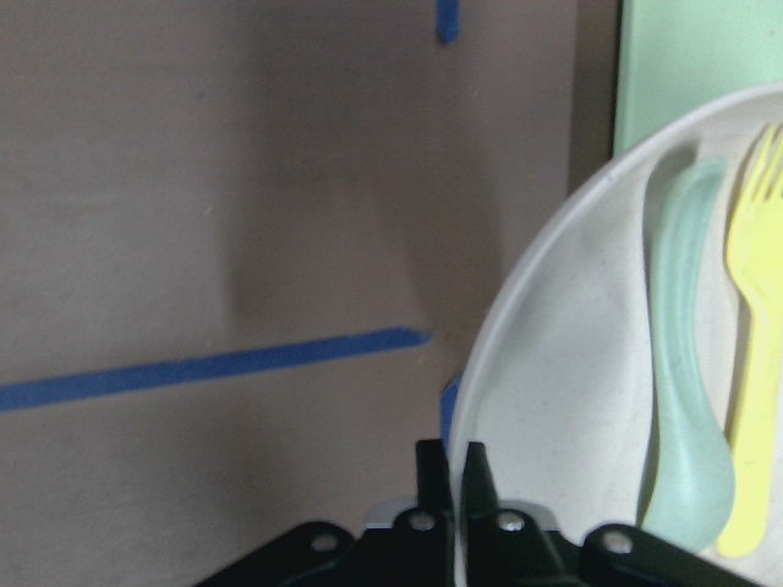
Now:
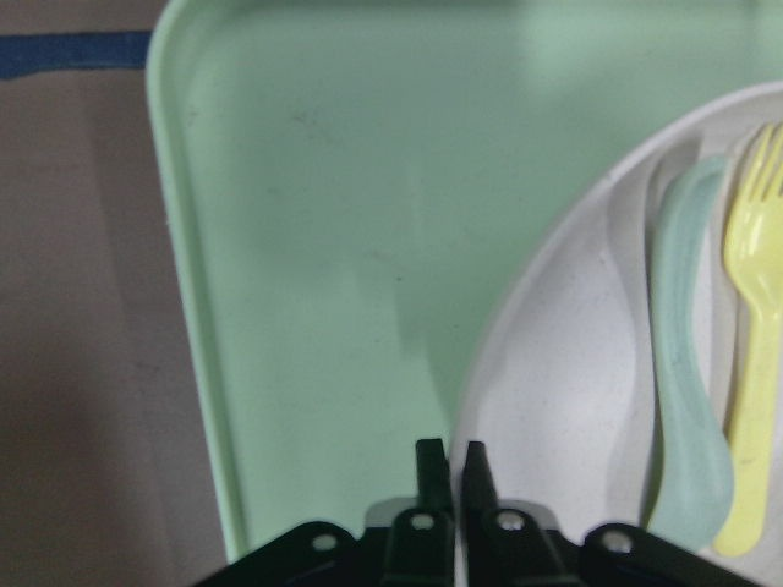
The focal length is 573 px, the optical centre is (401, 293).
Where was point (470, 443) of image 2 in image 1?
on the gripper
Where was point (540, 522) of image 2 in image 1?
on the gripper
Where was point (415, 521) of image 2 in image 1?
on the gripper
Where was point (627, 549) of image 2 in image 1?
on the gripper
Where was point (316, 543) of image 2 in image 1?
on the gripper
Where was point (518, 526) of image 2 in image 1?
on the gripper
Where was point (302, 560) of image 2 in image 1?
on the gripper
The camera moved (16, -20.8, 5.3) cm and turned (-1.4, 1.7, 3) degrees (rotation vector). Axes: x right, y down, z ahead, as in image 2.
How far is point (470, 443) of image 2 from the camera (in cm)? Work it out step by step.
Same point in image 1: it moves with the camera, so can't triangulate
Estimated depth ~ 14.8 cm
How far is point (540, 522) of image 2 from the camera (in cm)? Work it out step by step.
Same point in image 1: it moves with the camera, so can't triangulate
Estimated depth ~ 10.7 cm
